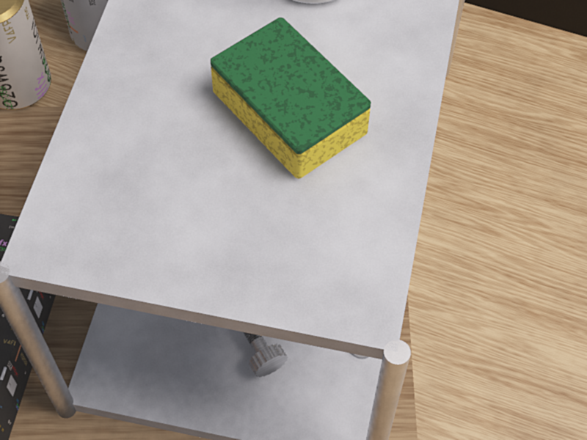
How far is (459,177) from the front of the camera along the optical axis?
922mm

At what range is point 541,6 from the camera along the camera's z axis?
1.059m

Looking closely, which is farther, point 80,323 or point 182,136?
point 80,323

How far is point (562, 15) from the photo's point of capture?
105.9cm

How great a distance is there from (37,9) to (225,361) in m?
0.432

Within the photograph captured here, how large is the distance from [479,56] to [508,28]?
0.049 m

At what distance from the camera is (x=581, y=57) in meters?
0.995

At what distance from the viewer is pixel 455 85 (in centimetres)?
97.6

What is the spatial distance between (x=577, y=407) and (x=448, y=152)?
0.257 meters

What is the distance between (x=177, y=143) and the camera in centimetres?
66.1

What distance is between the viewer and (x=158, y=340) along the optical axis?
2.698 ft

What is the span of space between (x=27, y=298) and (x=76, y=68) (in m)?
0.280

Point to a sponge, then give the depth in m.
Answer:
(290, 97), 0.638 m

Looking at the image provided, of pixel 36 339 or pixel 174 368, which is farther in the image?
pixel 174 368

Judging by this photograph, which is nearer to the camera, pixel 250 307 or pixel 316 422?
pixel 250 307

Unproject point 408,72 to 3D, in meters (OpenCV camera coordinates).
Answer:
(0.077, -0.099, 0.692)

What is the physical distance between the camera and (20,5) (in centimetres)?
86.6

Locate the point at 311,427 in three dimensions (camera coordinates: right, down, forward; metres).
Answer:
(0.014, 0.158, 0.786)
